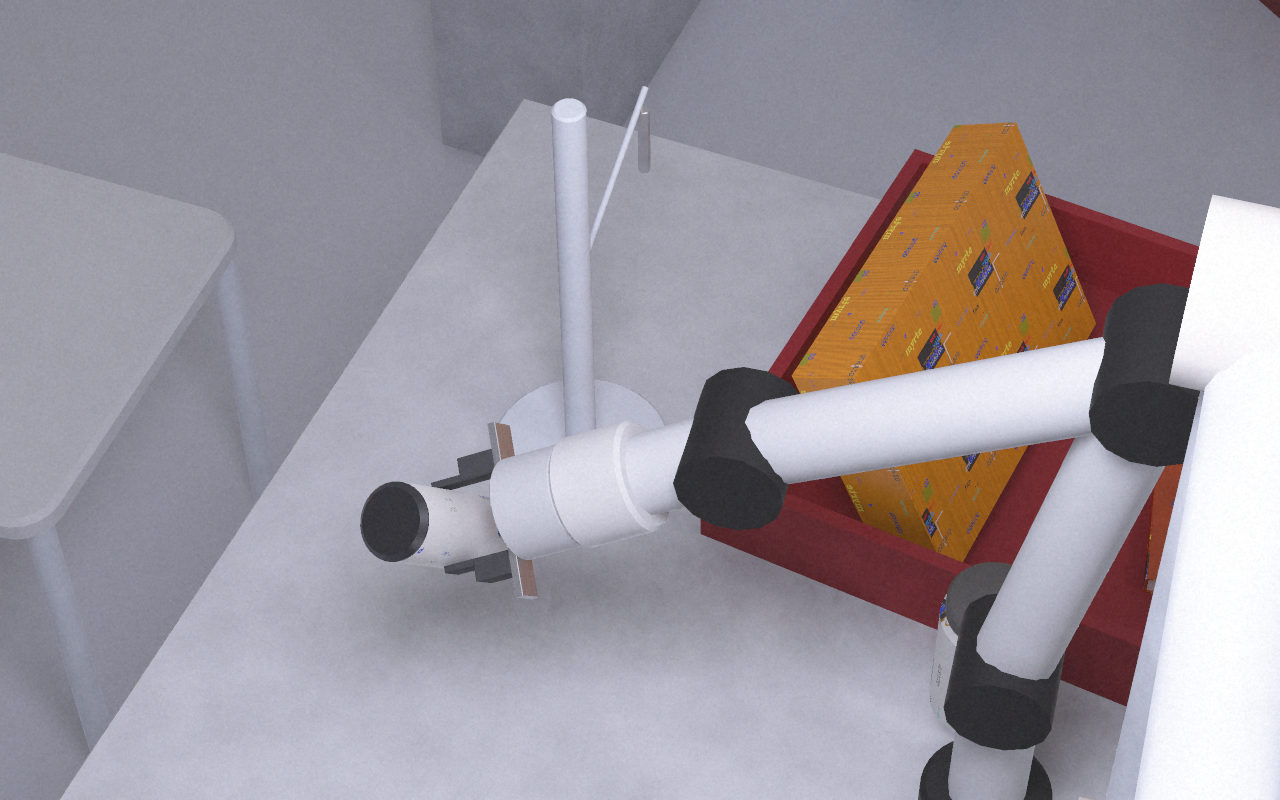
From where the picture was taken, the point at column 802, row 787 is about 1.88 m away.
From the viewpoint of this photo, the point at column 995, row 610 is 1.68 m away.
From where the picture was taken, the box at pixel column 948, row 307 is about 1.96 m away.
From the viewpoint of this photo, the can at pixel column 428, row 525 is 1.70 m away.
The camera sees the point at column 693, row 521 at a depth of 2.05 m.
